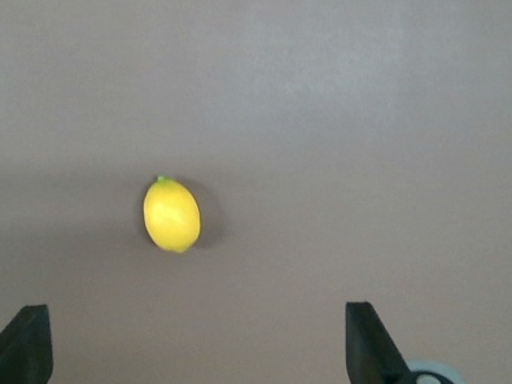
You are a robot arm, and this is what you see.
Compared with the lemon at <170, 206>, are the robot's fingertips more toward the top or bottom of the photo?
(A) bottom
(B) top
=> A
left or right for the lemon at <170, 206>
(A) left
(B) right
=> A
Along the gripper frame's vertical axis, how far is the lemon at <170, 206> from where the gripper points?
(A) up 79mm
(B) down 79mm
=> B
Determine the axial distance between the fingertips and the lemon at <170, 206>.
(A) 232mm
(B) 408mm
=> B
